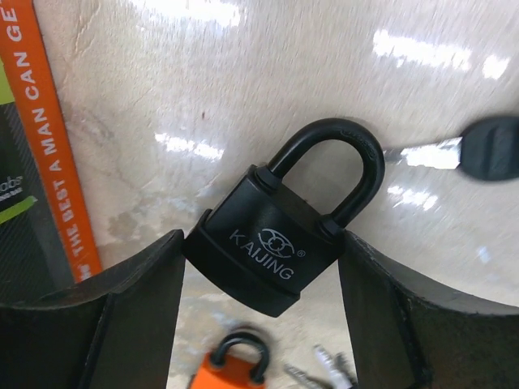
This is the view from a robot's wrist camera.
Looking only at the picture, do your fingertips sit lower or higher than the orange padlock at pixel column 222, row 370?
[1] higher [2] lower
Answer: 1
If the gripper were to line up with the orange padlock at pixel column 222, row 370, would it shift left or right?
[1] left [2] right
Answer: 1
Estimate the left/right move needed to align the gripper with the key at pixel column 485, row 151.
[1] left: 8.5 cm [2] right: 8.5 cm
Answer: 2
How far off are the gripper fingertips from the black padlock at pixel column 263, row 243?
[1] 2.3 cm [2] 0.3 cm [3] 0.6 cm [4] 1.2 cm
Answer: 1
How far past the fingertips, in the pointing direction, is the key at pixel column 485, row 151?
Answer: 0.9 cm
